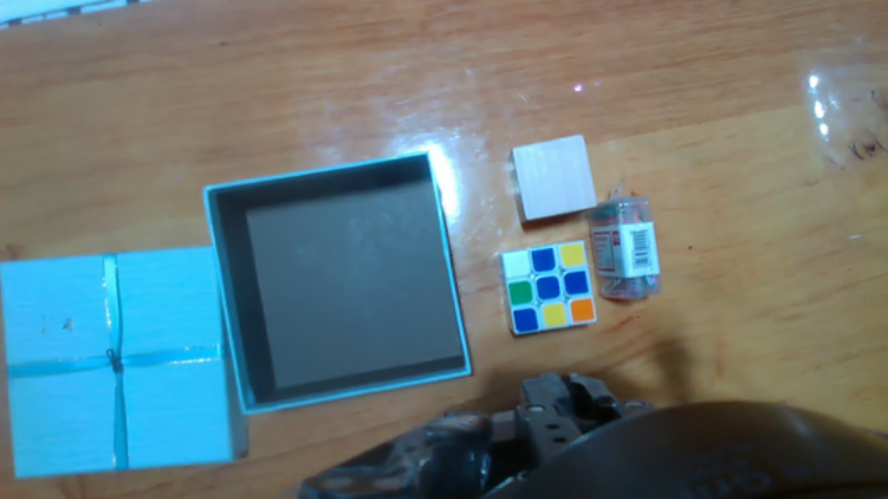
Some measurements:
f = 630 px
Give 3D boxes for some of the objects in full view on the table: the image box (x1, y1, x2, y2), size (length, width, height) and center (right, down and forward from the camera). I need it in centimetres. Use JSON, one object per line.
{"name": "open blue box", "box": [205, 154, 472, 413], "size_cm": [15.1, 15.0, 6.0], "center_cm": [-6.7, 2.2, 43.9]}

